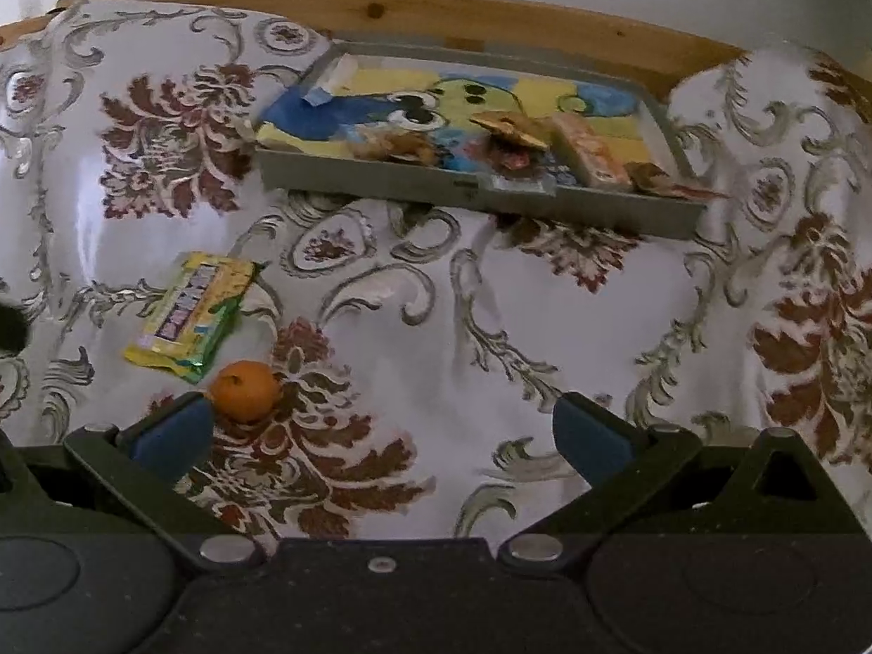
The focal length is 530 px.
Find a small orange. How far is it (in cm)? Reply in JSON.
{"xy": [245, 391], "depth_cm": 28.5}
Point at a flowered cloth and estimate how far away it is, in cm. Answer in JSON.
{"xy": [624, 349], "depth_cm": 32.5}
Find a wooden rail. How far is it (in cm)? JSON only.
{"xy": [518, 18], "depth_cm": 53.9}
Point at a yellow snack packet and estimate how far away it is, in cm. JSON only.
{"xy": [195, 317], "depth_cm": 33.2}
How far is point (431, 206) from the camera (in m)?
0.41
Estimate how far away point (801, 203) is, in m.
0.29
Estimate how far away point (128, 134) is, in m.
0.40
